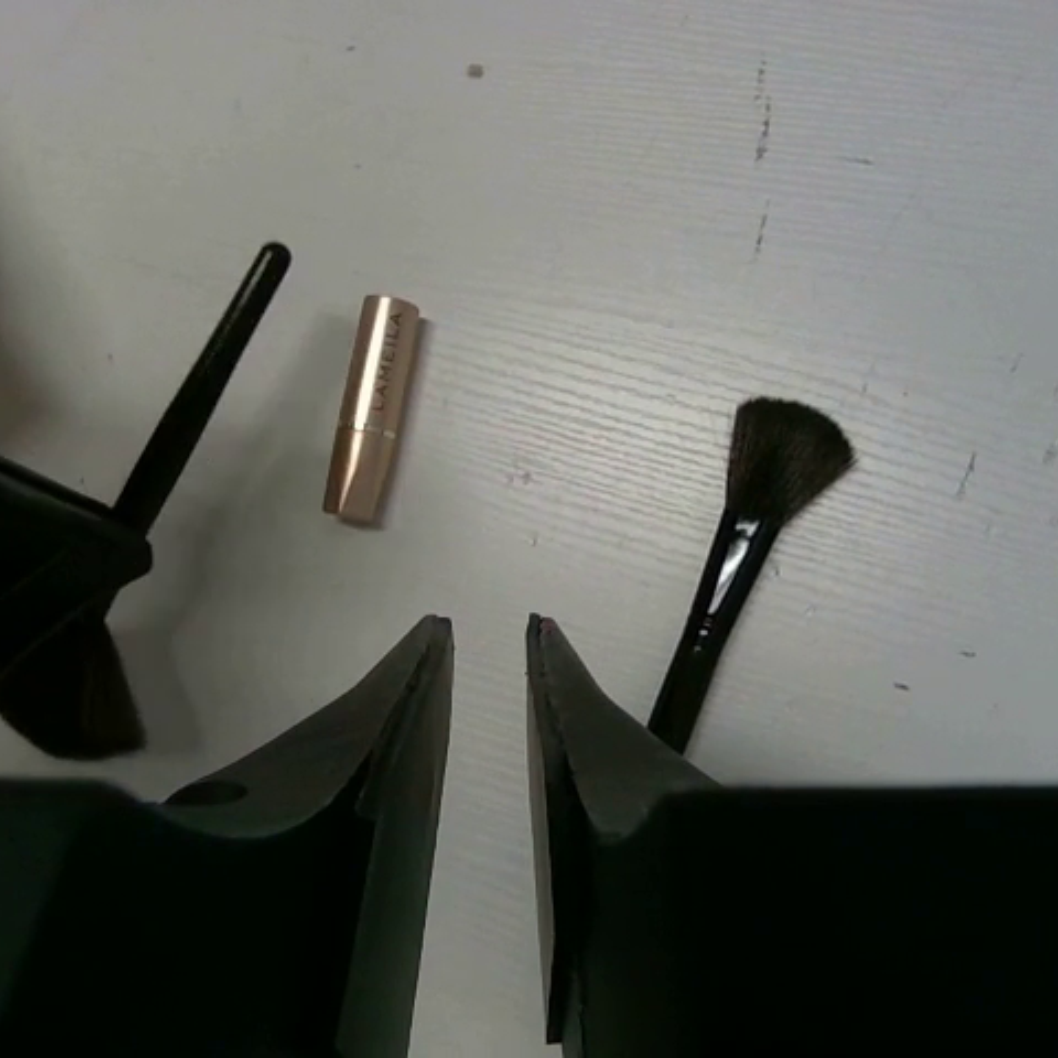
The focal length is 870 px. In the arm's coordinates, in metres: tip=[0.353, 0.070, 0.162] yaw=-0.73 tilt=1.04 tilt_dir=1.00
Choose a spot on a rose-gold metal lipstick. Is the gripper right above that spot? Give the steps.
Rose-gold metal lipstick: at (384, 347)
Going straight down, the gripper lands at: (624, 647)
Gap right in the image ≈ -0.081 m
Gap up in the image ≈ 0.105 m
Image right, in the arm's axes = (cos(yaw), sin(yaw)) = (cos(-0.73), sin(-0.73)) = (0.745, -0.667)
Image up, in the arm's axes = (-sin(yaw), cos(yaw)) = (0.667, 0.745)
Move = gap right × image right + gap up × image up = -0.081 × (0.745, -0.667) + 0.105 × (0.667, 0.745) = (0.010, 0.132) m
Goal = tip + move = (0.353, 0.070) + (0.010, 0.132) = (0.363, 0.202) m
Distance to move = √(0.010² + 0.132²) = 0.132 m
Lined up (within 0.02 m)? 0.132 ≥ 0.02, so no
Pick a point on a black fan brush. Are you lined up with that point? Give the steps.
Black fan brush: at (792, 450)
Going straight down, the gripper lands at: (624, 647)
Gap right in the image ≈ 0.056 m
Gap up in the image ≈ 0.062 m
Image right, in the arm's axes = (cos(yaw), sin(yaw)) = (cos(-0.73), sin(-0.73)) = (0.745, -0.667)
Image up, in the arm's axes = (-sin(yaw), cos(yaw)) = (0.667, 0.745)
Move = gap right × image right + gap up × image up = 0.056 × (0.745, -0.667) + 0.062 × (0.667, 0.745) = (0.083, 0.009) m
Goal = tip + move = (0.353, 0.070) + (0.083, 0.009) = (0.436, 0.079) m
Distance to move = √(0.083² + 0.009²) = 0.083 m
Lined up (within 0.02 m)? 0.083 ≥ 0.02, so no
